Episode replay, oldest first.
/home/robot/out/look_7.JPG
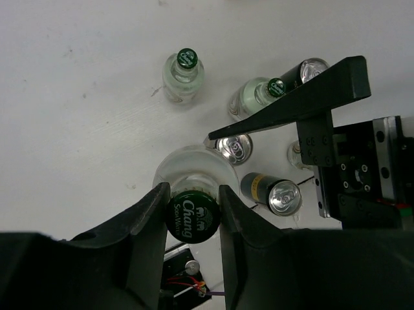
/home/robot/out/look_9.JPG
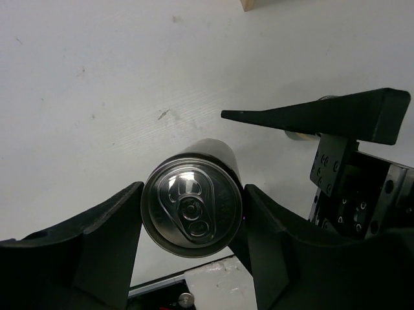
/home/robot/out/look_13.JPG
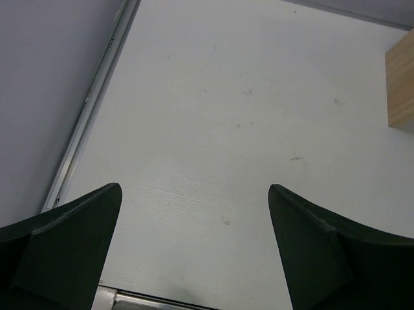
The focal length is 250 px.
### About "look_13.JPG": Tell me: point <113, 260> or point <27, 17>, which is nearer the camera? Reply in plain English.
Point <27, 17> is in front.

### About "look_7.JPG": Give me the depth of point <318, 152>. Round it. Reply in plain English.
It's about 7 in away.

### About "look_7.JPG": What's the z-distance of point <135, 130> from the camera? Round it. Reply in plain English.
It's 19 in away.

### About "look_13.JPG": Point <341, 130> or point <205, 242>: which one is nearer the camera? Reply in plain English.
Point <205, 242> is closer to the camera.

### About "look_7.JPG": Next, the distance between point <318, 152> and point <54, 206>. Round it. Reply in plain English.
Around 18 in, point to point.

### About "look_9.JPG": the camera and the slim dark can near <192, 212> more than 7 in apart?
no

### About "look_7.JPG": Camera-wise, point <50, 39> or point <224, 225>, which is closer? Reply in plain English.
It's point <224, 225>.

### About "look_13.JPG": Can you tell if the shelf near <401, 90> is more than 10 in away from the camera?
yes

